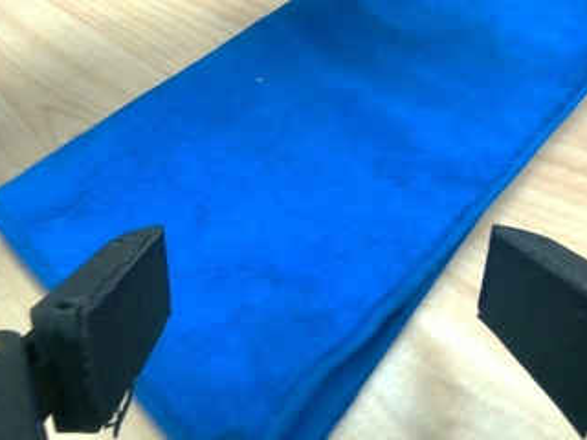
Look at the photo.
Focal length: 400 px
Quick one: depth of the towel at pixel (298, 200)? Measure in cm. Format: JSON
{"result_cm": 16}
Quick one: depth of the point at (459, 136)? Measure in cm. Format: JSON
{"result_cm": 17}
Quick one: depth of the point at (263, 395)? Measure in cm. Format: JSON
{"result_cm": 12}
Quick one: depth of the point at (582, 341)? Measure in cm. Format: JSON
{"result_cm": 7}
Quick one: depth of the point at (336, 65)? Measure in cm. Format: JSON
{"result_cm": 20}
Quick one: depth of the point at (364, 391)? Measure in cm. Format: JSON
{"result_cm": 12}
